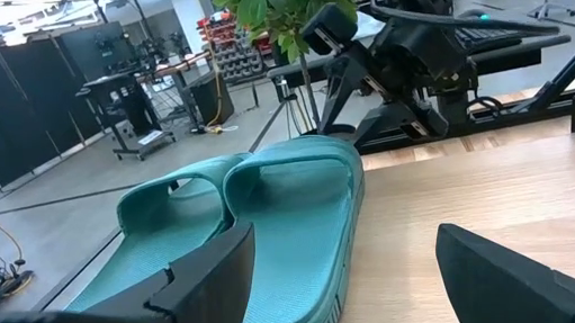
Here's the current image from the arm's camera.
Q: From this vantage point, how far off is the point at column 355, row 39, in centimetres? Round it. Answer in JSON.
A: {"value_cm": 37}
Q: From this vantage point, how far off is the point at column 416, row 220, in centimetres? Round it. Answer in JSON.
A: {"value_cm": 25}
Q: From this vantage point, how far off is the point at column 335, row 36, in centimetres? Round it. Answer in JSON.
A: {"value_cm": 36}
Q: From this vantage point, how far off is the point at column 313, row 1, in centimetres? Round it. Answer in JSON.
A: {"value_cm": 48}
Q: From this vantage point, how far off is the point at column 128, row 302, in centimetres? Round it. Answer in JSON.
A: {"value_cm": 6}
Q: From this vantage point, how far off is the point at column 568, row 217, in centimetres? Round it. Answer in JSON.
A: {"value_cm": 21}
